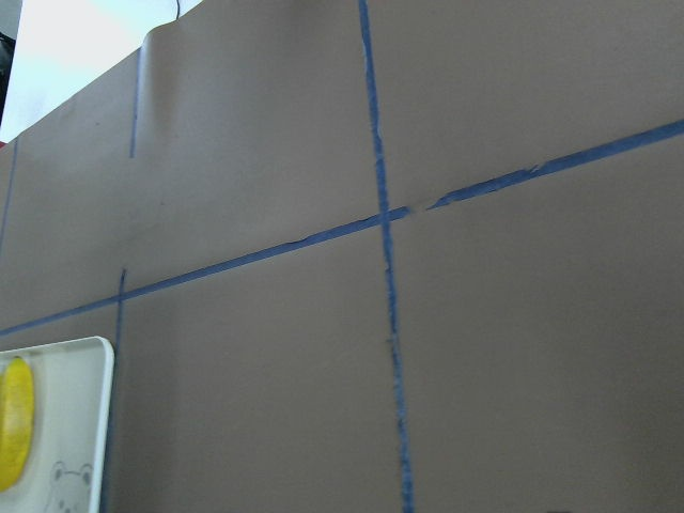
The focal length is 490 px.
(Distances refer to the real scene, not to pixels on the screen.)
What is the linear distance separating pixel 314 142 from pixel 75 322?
40.3 cm

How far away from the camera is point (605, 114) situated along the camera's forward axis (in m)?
0.353

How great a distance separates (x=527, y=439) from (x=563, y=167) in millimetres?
193

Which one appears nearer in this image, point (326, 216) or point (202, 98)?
point (326, 216)

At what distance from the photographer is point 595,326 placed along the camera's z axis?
12.76 inches

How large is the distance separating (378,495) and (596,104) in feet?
1.086

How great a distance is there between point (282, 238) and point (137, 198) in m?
0.258

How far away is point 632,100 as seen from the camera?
346mm

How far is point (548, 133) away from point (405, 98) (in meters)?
0.134

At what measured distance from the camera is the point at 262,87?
556 millimetres

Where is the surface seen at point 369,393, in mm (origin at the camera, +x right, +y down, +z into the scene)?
(21, 112, 396)

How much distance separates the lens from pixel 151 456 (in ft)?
1.668

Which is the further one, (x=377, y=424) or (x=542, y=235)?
(x=377, y=424)

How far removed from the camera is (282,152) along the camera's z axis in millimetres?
515

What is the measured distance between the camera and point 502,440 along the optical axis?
0.337 m

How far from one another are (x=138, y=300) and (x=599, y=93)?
0.511 metres

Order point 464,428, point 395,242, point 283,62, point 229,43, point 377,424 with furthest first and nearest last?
point 229,43 → point 283,62 → point 395,242 → point 377,424 → point 464,428

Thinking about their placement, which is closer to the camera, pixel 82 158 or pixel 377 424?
pixel 377 424

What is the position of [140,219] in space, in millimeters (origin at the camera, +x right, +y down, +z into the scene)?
(-254, -44, 618)

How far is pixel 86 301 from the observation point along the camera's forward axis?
0.637 meters

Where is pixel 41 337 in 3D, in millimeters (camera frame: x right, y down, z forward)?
(-412, 112, 673)

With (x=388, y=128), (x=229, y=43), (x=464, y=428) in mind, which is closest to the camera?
(x=464, y=428)

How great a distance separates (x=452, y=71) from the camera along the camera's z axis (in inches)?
16.93
